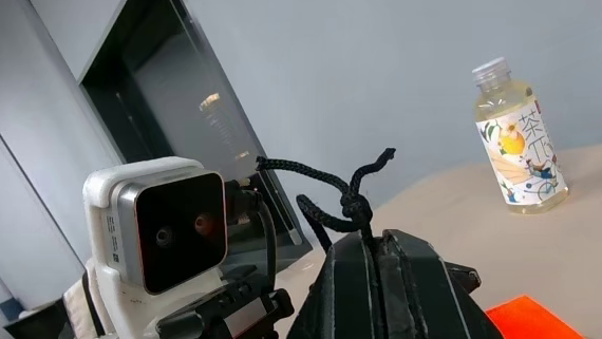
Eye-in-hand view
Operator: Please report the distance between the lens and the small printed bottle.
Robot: roughly 43.7 cm
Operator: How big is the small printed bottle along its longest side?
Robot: roughly 17.2 cm
